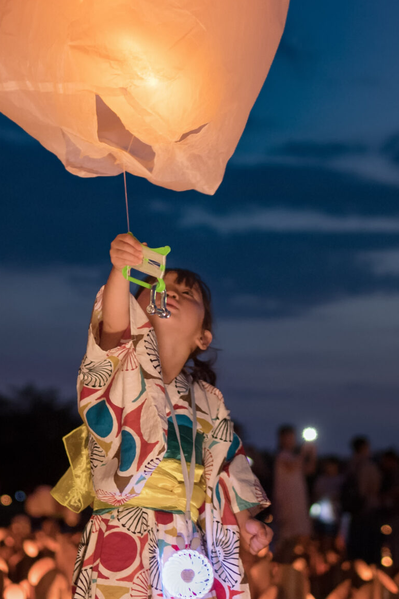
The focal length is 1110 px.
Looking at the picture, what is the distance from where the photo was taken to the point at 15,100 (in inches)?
123

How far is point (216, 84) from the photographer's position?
3097 mm

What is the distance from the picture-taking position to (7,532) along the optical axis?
37.0 ft

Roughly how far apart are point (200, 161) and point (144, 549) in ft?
3.77

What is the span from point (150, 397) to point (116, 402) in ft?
0.35

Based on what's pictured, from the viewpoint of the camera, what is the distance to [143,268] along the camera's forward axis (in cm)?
310

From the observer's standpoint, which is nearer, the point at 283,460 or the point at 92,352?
the point at 92,352

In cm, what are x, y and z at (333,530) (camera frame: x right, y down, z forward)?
(185, 321, 1575)

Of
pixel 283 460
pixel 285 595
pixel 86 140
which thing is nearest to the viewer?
pixel 86 140

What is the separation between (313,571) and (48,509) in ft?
20.2

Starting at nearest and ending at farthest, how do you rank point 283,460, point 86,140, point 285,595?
point 86,140 → point 285,595 → point 283,460

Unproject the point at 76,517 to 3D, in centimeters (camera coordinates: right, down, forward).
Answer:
(-125, 220, 1121)

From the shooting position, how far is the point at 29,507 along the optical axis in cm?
1475

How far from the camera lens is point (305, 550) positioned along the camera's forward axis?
970 cm

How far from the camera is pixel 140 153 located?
3.21 metres

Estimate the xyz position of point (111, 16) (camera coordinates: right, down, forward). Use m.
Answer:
(-0.24, -0.76, 2.98)

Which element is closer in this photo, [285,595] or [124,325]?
[124,325]

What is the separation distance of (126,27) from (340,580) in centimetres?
691

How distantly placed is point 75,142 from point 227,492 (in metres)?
1.27

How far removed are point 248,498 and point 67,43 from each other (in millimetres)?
1602

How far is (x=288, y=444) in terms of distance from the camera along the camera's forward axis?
39.3ft

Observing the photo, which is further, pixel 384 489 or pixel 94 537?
pixel 384 489

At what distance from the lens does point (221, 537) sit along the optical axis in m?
3.54
